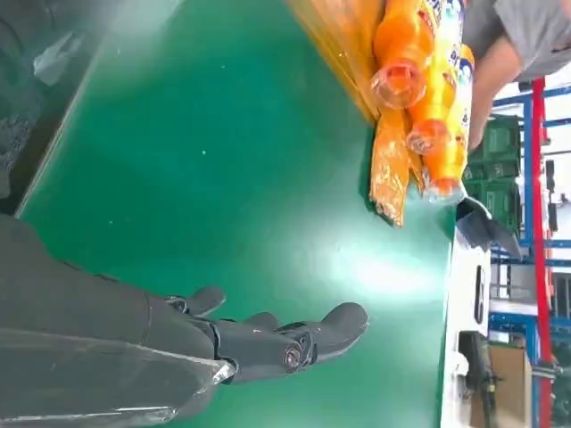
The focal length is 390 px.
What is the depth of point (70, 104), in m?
0.19
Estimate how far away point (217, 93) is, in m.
0.28
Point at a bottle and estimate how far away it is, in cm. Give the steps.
Position in the image: (403, 37)
Endpoints: (374, 47), (430, 56)
Span in the image = √((430 - 374)² + (56 - 47)²) = 57 px
Actual span ≈ 7.0 cm
Distance = focal length × actual span / span in the image = 390 × 7.0 / 57 = 47.9 cm
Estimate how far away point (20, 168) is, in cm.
17.5
